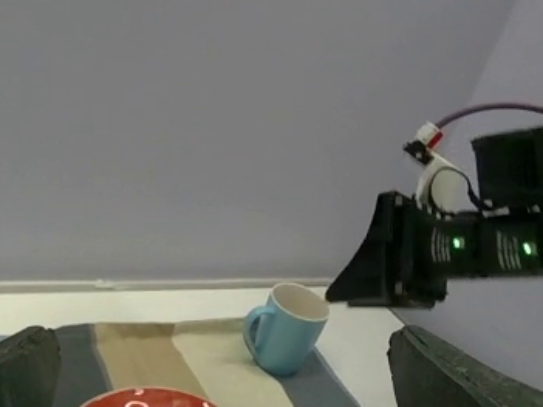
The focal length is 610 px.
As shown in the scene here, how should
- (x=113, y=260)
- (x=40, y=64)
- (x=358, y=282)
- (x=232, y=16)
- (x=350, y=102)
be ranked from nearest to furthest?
(x=358, y=282) < (x=40, y=64) < (x=232, y=16) < (x=113, y=260) < (x=350, y=102)

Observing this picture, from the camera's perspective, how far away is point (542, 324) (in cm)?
91.0

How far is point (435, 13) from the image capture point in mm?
912

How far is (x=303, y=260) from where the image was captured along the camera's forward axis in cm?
104.9

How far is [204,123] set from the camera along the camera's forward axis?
2.661 ft

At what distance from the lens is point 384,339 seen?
3.164 ft

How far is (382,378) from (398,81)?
0.445 metres

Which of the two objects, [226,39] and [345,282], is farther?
[226,39]

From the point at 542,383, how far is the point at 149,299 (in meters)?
0.599

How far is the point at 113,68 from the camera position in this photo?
714 mm

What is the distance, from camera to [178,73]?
29.85 inches

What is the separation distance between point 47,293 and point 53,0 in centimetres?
35.7

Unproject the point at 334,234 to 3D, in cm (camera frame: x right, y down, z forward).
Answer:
(10.9, 5.5, 105.2)

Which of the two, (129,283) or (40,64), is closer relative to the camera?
(40,64)

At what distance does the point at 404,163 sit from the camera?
104.3cm

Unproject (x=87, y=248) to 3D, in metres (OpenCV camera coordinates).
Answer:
(-0.251, 0.061, 0.815)

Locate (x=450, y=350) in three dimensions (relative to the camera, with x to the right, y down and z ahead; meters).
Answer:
(0.035, 0.029, 0.118)

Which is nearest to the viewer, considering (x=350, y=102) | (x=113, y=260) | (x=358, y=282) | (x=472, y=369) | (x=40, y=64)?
(x=472, y=369)

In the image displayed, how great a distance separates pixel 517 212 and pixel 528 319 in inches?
20.23

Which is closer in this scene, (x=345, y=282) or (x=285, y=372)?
(x=345, y=282)

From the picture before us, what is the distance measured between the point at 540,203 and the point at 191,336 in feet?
1.531

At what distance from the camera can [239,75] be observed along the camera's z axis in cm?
80.3

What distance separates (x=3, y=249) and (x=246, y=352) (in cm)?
34.0
